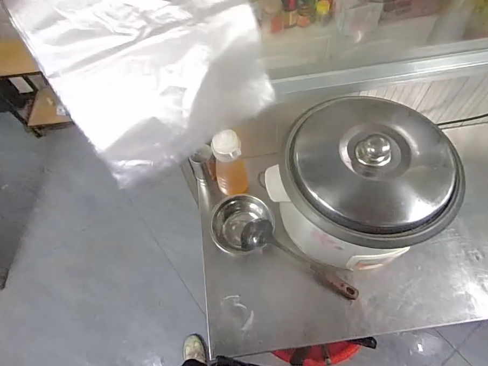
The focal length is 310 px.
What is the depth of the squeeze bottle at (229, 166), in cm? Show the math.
Edges: (223, 130), (235, 194)
True size ≈ 16.1 cm
Size in the image = √((235 − 223)² + (194 − 130)²) = 65 px
Depth = focal length × true size ÷ size in the image = 310 × 16.1 ÷ 65 = 76.8 cm
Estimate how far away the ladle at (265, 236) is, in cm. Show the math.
Edges: (240, 235), (358, 291)
True size ≈ 30.7 cm
Size in the image = √((358 − 240)² + (291 − 235)²) = 131 px
Depth = focal length × true size ÷ size in the image = 310 × 30.7 ÷ 131 = 72.6 cm
